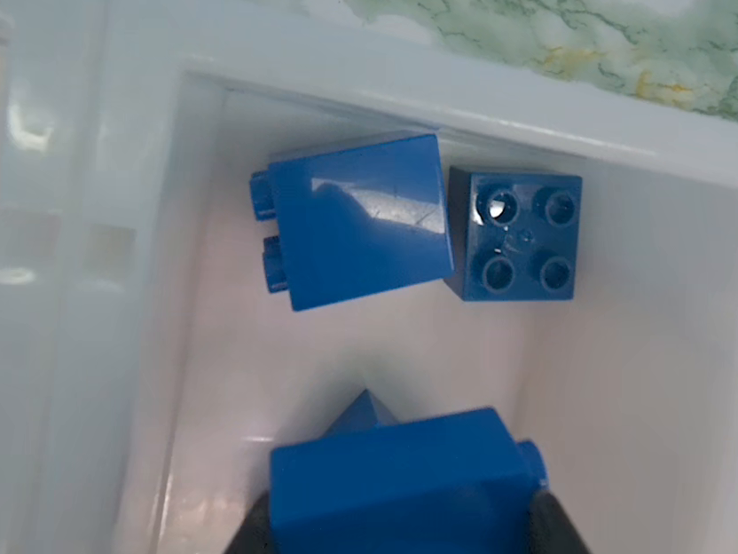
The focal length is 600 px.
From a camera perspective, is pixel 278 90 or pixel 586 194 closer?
pixel 278 90

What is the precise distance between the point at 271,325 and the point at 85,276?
0.09 m

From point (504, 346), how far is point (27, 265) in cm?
13.3

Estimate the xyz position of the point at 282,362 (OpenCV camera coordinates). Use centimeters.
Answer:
(-2.3, 2.1, 17.2)

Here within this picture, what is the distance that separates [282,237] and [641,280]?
7.9 cm

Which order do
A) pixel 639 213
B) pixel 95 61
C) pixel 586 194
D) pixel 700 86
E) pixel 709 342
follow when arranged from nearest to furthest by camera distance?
pixel 95 61
pixel 709 342
pixel 639 213
pixel 586 194
pixel 700 86

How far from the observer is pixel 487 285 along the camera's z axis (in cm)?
15.3

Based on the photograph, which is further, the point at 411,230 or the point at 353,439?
the point at 411,230

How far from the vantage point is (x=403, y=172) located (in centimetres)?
13.3

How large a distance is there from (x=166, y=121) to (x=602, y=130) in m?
0.07

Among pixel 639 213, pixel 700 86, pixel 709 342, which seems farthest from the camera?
pixel 700 86

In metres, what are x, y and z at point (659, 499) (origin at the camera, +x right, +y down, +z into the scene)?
(0.057, 0.040, 0.121)

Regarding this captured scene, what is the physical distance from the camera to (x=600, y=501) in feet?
0.46

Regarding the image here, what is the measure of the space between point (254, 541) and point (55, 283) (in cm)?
4.2

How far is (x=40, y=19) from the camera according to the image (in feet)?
0.25

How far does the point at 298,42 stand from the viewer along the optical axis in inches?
3.19

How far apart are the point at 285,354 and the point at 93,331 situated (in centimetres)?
8.8

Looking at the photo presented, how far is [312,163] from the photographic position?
129 mm

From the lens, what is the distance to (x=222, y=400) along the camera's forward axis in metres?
0.17

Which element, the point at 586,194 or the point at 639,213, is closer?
the point at 639,213

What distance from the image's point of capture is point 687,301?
0.379 feet

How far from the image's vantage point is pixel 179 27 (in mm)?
78

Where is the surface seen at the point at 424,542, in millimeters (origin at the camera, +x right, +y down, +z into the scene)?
(9, 34, 91)
